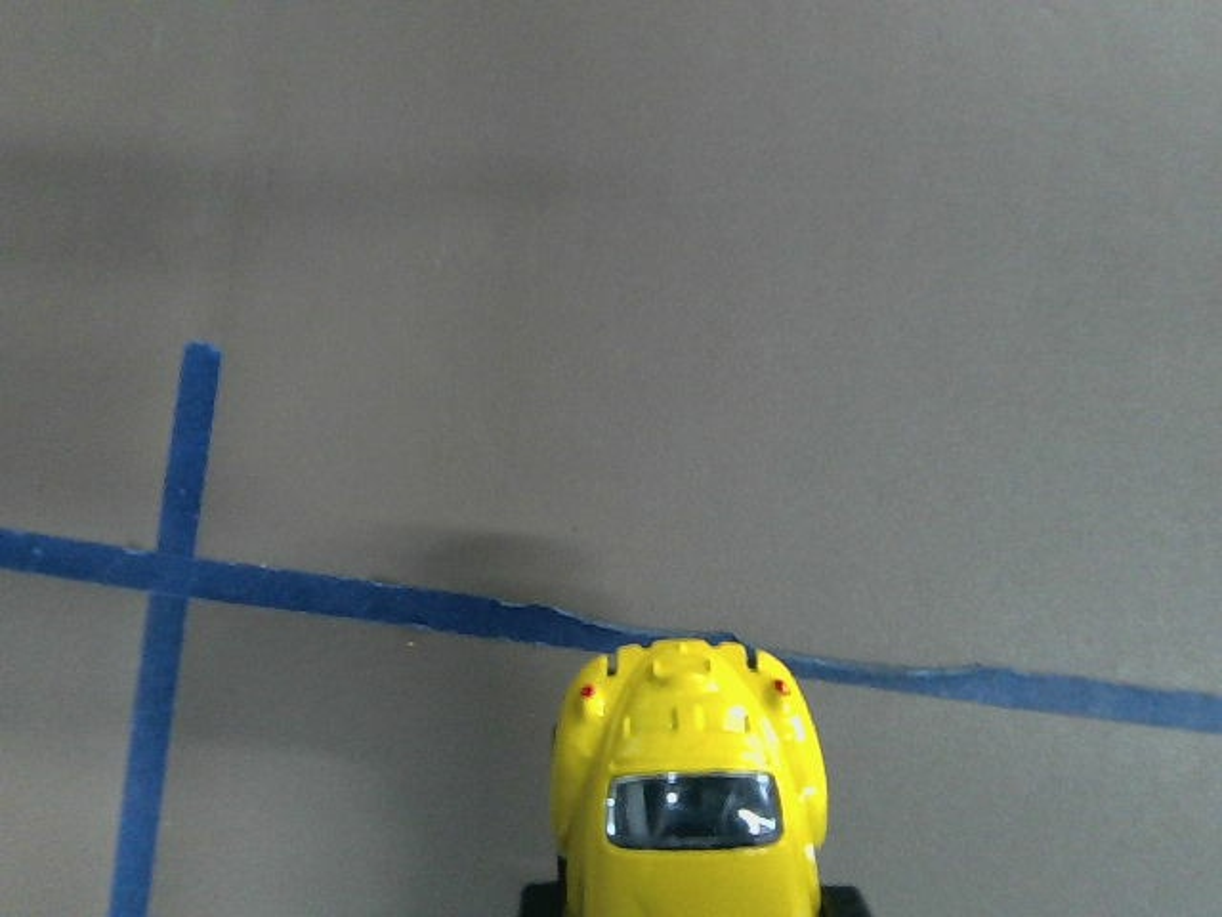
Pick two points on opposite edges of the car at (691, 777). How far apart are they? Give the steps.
Real size ≈ 4.8 cm
Edges: (552, 777), (825, 777)
Size in the image = 825 − 552 = 273 px
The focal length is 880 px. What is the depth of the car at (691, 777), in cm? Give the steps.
Depth = focal length × real size ÷ size in the image = 880 × 4.8 ÷ 273 = 15.5 cm
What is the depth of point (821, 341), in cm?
22.4
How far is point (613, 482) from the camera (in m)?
0.222
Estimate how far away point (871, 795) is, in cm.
22.0
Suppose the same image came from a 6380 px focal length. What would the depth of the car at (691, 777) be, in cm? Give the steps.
Depth = focal length × real size ÷ size in the image = 6380 × 4.8 ÷ 273 = 112.2 cm
